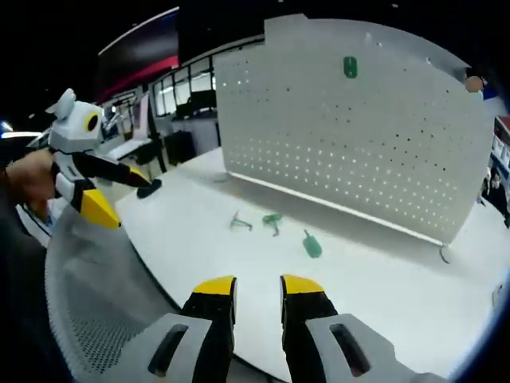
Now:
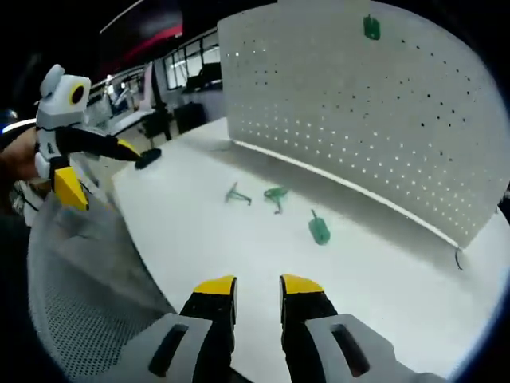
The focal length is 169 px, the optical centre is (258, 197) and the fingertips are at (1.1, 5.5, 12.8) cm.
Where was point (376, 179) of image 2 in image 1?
[358, 198]
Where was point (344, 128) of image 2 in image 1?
[328, 158]
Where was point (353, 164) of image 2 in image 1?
[337, 188]
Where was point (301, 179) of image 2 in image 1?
[294, 206]
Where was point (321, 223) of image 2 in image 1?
[313, 240]
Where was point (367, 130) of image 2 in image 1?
[347, 158]
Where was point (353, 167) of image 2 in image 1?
[337, 191]
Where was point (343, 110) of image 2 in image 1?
[327, 142]
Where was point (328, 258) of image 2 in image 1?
[322, 269]
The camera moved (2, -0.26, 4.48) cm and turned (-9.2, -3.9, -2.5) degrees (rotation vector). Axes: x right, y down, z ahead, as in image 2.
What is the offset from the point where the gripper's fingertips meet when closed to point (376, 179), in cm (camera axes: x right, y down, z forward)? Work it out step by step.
Same point in image 1: (358, 198)
Lens distortion: too large to triangulate
Depth ≈ 26.1 cm
Right of the camera ≈ 22.3 cm
Down from the camera ≈ -3.4 cm
From the fingertips = (right, down, depth) − fingertips = (22.3, -3.4, 26.1) − (1.1, 5.5, 12.8) = (21.2, -8.9, 13.3) cm
Between the fingers? no
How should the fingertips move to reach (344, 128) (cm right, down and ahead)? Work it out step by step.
Same point in image 1: (328, 158)
Lens distortion: too large to triangulate
Depth ≈ 25.4 cm
Right of the camera ≈ 15.3 cm
Down from the camera ≈ -12.1 cm
From the fingertips = (right, down, depth) − fingertips = (15.3, -12.1, 25.4) − (1.1, 5.5, 12.8) = (14.2, -17.6, 12.6) cm
Between the fingers? no
